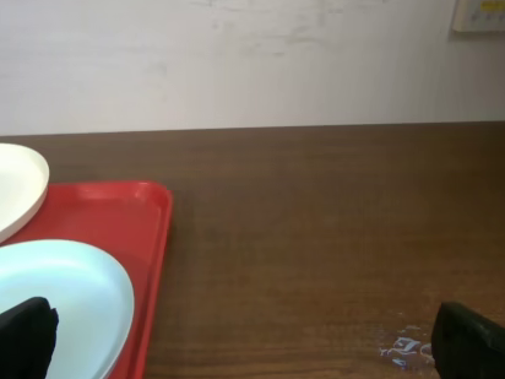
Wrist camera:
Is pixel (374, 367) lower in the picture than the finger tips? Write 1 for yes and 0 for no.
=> 1
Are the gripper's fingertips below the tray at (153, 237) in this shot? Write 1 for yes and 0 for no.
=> 1
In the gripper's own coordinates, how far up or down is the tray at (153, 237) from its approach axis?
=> 5.7 inches down
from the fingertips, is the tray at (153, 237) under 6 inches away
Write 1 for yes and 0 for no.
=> 0
